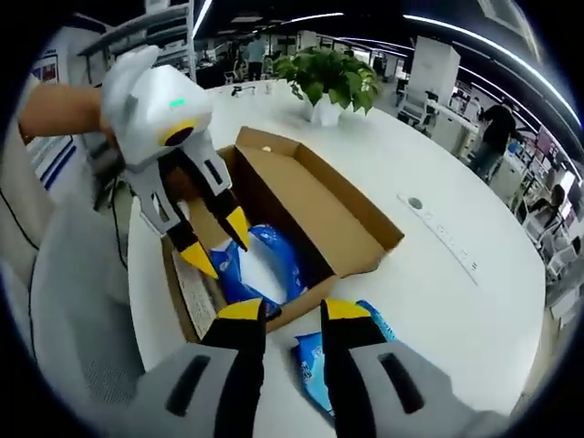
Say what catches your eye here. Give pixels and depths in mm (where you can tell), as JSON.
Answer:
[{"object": "cardboard shoe box", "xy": [319, 201], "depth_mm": 306}, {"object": "blue EDI wipes pack", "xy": [315, 364], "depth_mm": 154}, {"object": "potted plant", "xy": [333, 82], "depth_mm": 482}, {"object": "cable port", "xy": [415, 203]}, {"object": "blue soft pack", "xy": [265, 260], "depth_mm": 219}]

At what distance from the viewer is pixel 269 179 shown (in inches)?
10.92

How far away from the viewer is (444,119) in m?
1.87

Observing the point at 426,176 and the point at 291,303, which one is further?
the point at 426,176

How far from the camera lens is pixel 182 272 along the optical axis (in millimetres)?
187

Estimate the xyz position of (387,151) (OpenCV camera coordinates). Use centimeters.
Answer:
(30.8, -21.1, 54.7)

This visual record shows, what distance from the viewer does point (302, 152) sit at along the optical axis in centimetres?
41.0

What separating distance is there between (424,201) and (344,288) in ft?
1.05

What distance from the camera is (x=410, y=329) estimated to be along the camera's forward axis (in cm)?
20.2

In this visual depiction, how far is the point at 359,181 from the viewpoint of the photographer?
421 mm

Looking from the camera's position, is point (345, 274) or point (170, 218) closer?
point (170, 218)

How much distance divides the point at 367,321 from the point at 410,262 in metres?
0.27

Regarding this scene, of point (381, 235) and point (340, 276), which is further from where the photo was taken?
point (381, 235)

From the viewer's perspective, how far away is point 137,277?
23.0cm

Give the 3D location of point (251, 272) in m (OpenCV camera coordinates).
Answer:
(-0.046, 0.063, 0.205)

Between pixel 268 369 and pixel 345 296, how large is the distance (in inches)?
5.58

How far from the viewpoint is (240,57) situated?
4296mm

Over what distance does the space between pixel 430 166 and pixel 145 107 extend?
0.72m
